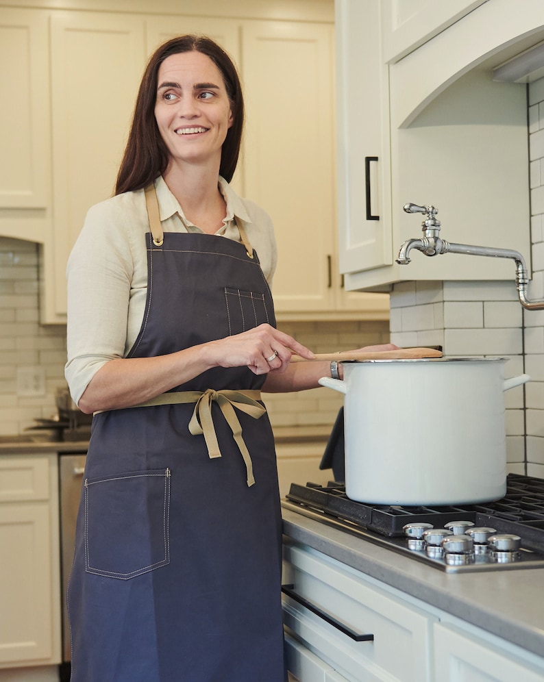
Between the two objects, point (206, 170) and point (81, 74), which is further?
point (81, 74)

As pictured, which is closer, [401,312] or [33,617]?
[401,312]

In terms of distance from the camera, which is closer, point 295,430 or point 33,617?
point 33,617

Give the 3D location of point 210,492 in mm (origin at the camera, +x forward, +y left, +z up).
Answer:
(1421, 106, -261)

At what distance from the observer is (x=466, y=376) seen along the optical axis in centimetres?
131

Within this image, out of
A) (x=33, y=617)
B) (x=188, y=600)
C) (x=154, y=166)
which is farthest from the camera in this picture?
(x=33, y=617)

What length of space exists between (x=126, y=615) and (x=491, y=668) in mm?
701

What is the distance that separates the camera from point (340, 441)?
5.66 feet

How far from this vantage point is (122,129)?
3.50 m

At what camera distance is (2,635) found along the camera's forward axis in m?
3.18

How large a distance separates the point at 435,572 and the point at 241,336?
52cm

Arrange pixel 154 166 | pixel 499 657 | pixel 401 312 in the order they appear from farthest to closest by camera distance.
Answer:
pixel 401 312
pixel 154 166
pixel 499 657

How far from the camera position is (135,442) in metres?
1.43

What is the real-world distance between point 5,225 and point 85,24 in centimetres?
91

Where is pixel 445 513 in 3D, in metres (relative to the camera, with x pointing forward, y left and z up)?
(1.29, -0.27, -0.27)

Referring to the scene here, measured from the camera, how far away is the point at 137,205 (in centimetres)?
157

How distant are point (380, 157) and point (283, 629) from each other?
3.44 feet

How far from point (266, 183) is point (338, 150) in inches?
60.1

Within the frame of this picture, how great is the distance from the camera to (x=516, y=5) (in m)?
1.39

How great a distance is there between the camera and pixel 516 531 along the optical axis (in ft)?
3.84

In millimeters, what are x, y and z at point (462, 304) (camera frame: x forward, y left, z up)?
(1886, -434, 84)

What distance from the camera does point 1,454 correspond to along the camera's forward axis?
3.17 meters

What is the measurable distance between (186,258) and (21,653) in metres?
2.29
